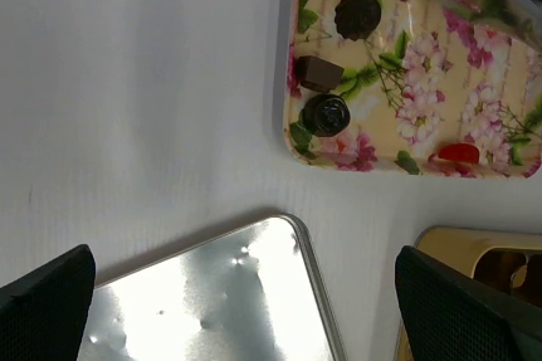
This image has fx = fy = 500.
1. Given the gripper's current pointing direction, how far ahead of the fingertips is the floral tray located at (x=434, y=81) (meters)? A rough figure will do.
0.20 m.
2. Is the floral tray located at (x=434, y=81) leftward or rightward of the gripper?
Right.
